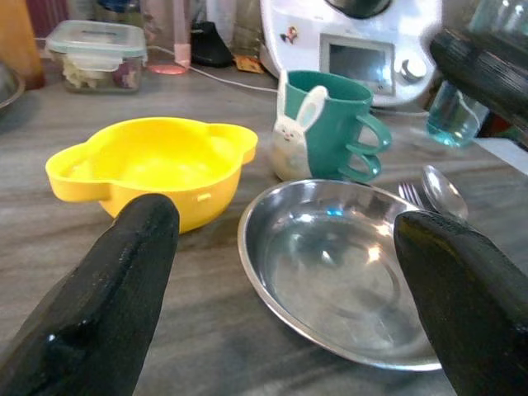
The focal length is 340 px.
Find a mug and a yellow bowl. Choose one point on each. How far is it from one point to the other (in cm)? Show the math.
Mug: at (323, 107), depth: about 25.9 cm
Yellow bowl: at (186, 160), depth: about 28.4 cm
Gap in the image plane: about 11.8 cm
Depth gap = 28.4 - 25.9 = 2.5 cm
Total distance = sqrt(gap in the image plane^2 + depth gap^2) = sqrt(11.8^2 + 2.5^2) = 12.1 cm
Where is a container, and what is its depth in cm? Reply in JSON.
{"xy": [101, 55], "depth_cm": 41.1}
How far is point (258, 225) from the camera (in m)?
0.24
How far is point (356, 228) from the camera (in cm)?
27.1
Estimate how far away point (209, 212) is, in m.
0.22
